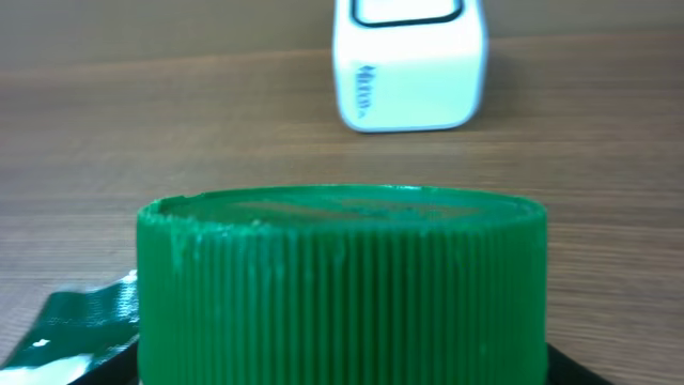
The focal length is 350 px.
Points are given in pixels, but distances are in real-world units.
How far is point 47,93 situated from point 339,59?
34.4cm

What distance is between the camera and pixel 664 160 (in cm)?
19.7

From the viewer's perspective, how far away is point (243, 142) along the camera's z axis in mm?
256

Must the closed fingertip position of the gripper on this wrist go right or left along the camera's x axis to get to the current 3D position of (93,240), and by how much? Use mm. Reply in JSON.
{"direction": "left", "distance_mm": 145}

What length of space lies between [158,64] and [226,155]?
21.8 cm

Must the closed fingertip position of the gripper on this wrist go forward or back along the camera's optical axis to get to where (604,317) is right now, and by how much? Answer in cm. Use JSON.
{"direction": "forward", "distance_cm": 4.3}

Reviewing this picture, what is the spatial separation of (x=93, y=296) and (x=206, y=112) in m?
0.17

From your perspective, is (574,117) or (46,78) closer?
(574,117)

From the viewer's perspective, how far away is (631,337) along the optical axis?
0.13 meters

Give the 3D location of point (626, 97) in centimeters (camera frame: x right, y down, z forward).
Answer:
(20.3, -6.8, 24.6)

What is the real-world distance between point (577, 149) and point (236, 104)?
0.26 metres

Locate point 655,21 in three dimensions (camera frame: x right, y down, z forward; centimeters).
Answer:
(28.2, -15.5, 31.1)

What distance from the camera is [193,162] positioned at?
24.6cm

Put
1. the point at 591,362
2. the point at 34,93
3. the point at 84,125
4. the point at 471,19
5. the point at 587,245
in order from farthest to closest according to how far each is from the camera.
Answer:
the point at 34,93 → the point at 84,125 → the point at 471,19 → the point at 587,245 → the point at 591,362

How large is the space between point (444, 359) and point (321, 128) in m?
0.22

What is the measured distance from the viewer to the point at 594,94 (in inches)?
9.92

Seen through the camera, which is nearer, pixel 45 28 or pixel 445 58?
pixel 445 58

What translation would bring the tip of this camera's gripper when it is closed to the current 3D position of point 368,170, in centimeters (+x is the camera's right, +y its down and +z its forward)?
(1.7, -4.8, 12.4)

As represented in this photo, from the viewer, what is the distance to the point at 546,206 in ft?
0.60

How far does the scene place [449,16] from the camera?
0.21m

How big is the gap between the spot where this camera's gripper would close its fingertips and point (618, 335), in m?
0.12

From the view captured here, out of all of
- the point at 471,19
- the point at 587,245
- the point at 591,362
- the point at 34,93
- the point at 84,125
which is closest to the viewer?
the point at 591,362

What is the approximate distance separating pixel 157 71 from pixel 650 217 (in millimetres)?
432

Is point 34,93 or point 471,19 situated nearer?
point 471,19

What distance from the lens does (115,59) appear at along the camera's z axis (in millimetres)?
402

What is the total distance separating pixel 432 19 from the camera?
0.697 ft

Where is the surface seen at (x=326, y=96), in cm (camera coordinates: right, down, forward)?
(-1.4, -8.1, 29.1)
